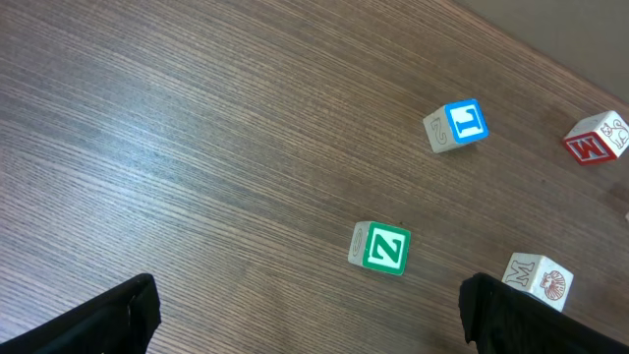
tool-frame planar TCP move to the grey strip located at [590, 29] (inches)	9.2 to the right; 2.6 up
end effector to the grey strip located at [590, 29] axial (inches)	8.9
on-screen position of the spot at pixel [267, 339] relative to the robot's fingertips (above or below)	below
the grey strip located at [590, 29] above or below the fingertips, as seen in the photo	above
